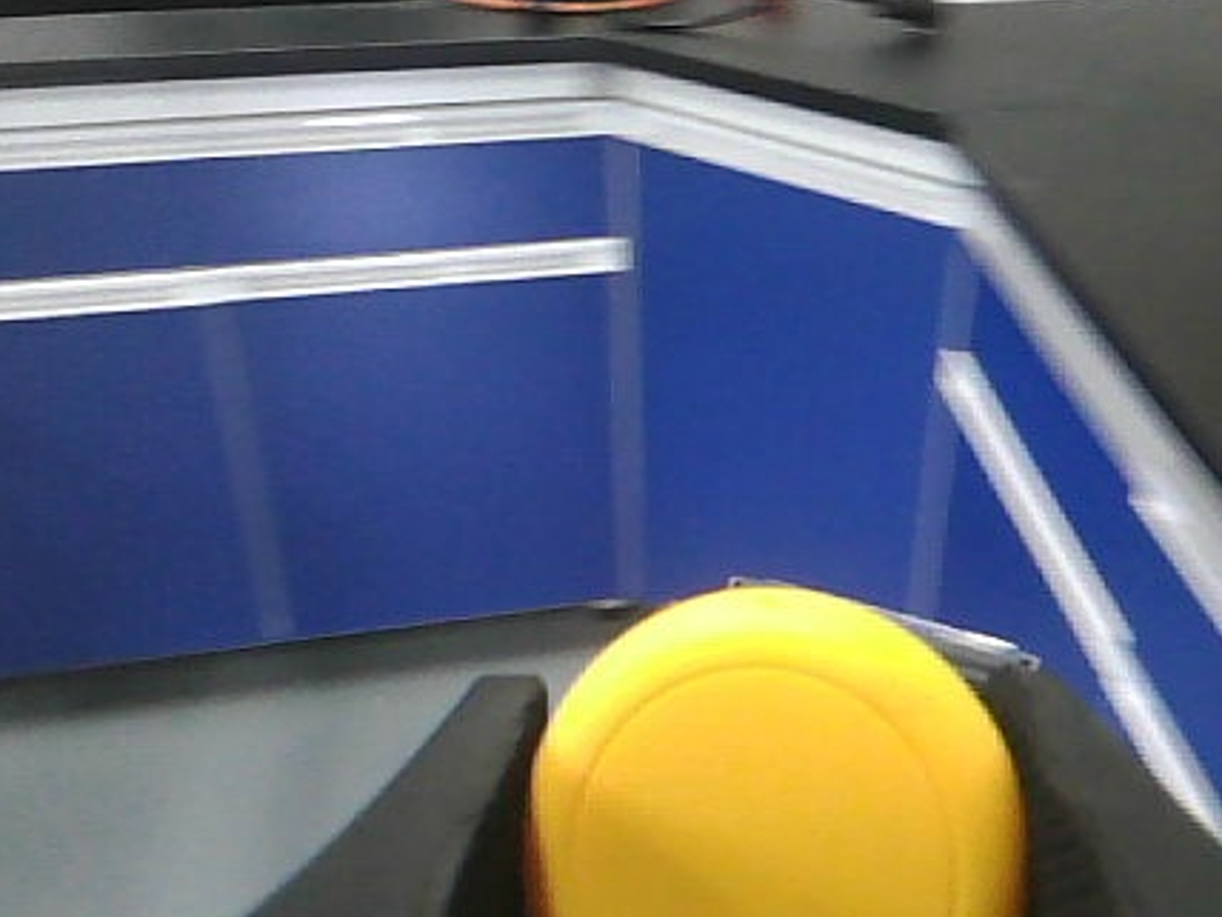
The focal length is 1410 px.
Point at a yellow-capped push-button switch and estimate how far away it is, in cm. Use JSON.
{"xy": [780, 821], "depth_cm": 10.0}
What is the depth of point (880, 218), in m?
1.201
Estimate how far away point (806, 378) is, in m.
1.348
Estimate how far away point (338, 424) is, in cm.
147.7
